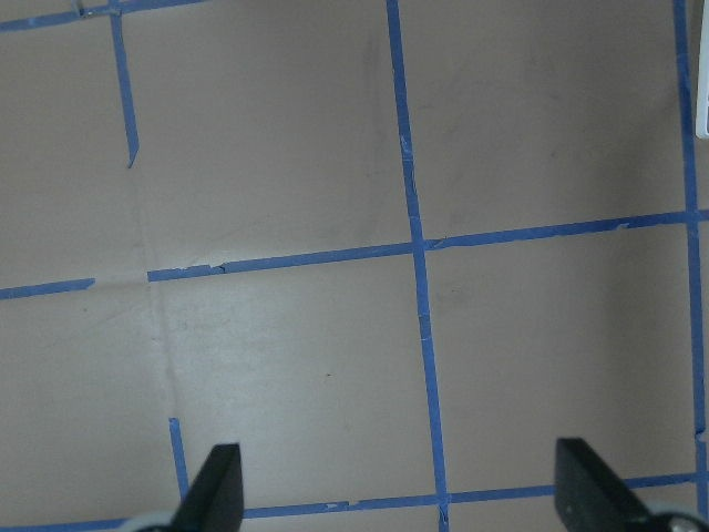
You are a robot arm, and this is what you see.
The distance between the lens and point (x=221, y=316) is 47.8cm.
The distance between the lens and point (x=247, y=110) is 45.6cm.
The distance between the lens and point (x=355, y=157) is 45.6cm.
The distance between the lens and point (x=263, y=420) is 48.6cm.
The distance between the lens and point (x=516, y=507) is 48.2cm.
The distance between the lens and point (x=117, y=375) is 48.9cm.
